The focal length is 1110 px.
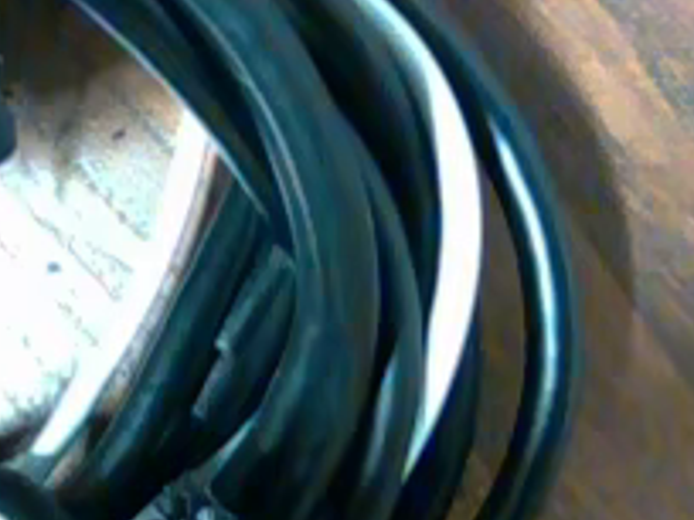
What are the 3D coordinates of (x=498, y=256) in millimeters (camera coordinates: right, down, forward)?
(14, 0, 114)

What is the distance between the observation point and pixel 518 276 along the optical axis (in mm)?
115

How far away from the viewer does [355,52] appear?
0.302ft

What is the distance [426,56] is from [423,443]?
0.106 ft

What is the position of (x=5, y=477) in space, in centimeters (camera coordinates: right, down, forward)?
(-2.9, 1.9, 9.3)

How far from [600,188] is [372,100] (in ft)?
0.104

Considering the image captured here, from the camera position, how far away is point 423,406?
97mm

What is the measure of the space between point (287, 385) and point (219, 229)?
0.053ft

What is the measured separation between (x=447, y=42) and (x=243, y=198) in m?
0.021

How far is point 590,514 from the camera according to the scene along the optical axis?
0.385 ft

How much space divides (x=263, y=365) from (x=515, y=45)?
41 mm

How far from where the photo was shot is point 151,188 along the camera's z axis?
112 millimetres

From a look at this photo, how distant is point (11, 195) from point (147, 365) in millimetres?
27

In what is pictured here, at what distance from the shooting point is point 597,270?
4.57 inches

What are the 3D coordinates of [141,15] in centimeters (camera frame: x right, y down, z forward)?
(-1.6, -1.9, 8.5)

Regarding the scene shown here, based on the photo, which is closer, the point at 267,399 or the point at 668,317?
the point at 267,399

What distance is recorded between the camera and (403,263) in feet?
0.309

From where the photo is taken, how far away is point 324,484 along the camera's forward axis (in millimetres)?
94

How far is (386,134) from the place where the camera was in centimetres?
9.4

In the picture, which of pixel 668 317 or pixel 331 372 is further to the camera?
pixel 668 317
